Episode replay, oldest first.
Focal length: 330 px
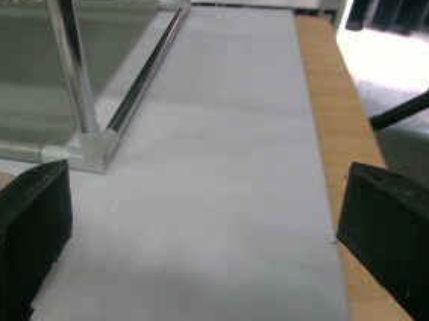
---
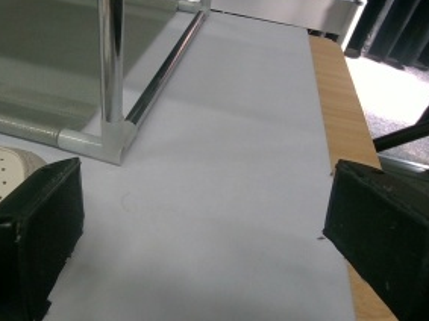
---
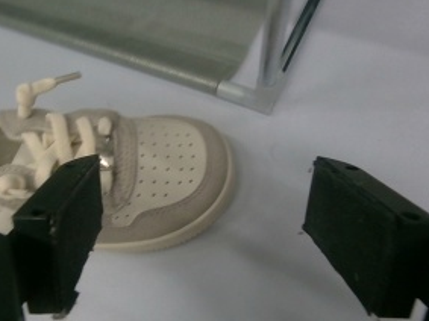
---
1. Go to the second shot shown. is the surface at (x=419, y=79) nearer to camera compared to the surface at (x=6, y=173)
No.
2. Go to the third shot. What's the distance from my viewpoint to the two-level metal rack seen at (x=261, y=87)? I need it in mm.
191 millimeters or so.
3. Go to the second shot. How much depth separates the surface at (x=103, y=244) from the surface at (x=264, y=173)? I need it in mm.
56 millimeters behind.
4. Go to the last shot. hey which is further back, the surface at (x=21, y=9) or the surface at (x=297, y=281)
The surface at (x=21, y=9) is the farther one.
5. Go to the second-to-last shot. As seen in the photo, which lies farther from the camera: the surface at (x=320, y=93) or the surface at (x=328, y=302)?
It would be the surface at (x=320, y=93).
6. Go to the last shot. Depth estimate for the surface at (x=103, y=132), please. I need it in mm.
Maybe 152 millimeters.
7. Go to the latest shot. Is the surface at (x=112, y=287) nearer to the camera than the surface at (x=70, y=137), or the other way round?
That would be the surface at (x=70, y=137).
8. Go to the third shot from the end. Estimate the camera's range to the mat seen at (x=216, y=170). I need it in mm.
182 millimeters.
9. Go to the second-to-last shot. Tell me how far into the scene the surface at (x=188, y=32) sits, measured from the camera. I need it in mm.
About 311 millimeters.
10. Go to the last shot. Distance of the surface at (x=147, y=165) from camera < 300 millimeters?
Yes.
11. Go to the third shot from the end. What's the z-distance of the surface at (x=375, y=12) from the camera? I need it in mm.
It's 1968 millimeters away.
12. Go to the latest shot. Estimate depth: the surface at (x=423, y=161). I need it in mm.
I'd say 194 millimeters.
